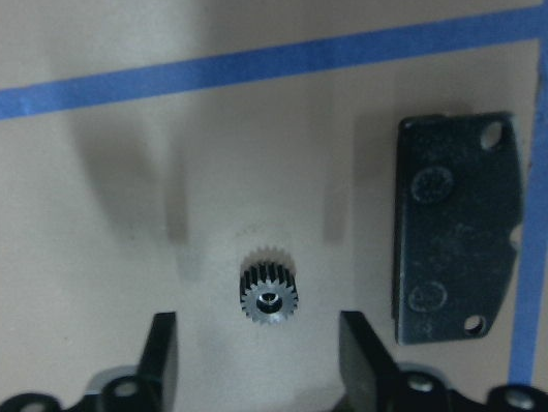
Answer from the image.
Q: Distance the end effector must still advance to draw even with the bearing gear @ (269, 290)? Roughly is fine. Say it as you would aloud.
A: eighteen millimetres
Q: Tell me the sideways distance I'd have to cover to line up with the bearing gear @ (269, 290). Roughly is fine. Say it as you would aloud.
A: six millimetres to the right
